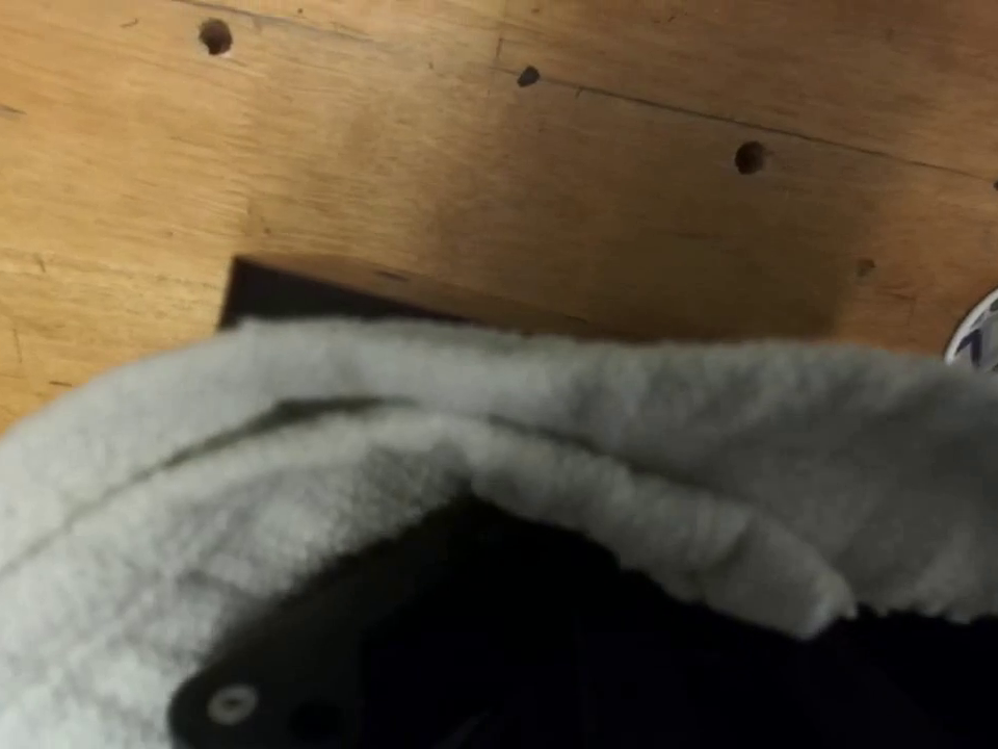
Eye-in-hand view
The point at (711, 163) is 0 mm above the tabletop.
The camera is 231 mm above the tabletop.
